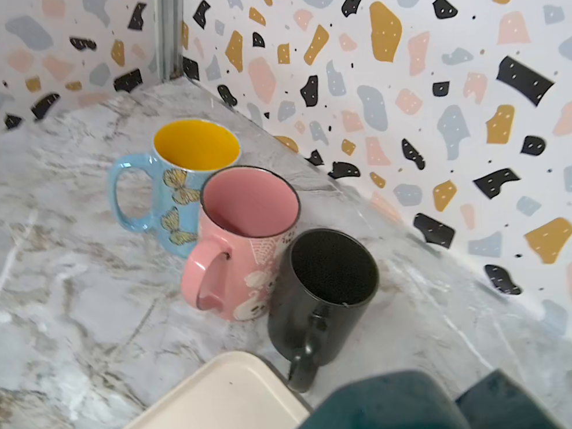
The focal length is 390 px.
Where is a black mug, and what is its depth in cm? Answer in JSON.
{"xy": [307, 305], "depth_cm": 31.4}
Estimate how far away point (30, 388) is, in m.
0.319
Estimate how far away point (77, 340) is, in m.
0.353
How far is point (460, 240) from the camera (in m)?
0.515
